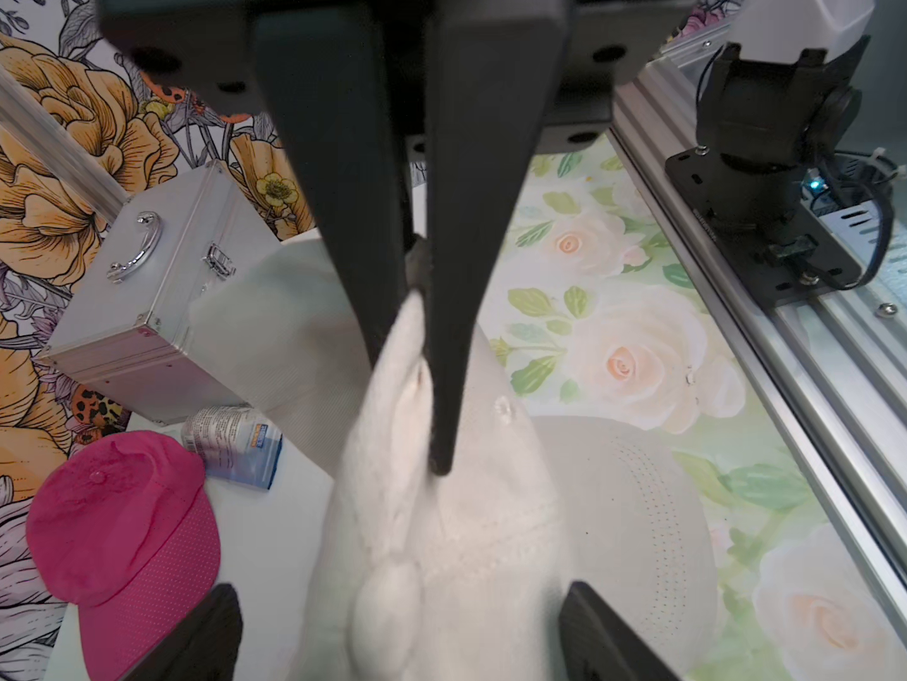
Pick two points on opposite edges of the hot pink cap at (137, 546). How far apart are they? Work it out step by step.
Physical size ≈ 19.0 cm
Endpoints: (48, 589), (211, 511)
Apparent size = sqrt((211 - 48)^2 + (589 - 511)^2) = 181 px
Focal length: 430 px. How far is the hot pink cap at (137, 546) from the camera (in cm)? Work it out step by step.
Depth = focal length * physical size / apparent size = 430 * 19.0 / 181 = 45.1 cm
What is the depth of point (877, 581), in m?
0.252
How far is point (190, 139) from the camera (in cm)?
62.4
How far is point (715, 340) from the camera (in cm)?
35.7
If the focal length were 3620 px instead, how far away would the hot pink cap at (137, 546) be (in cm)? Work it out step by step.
Depth = focal length * physical size / apparent size = 3620 * 19.0 / 181 = 380.0 cm
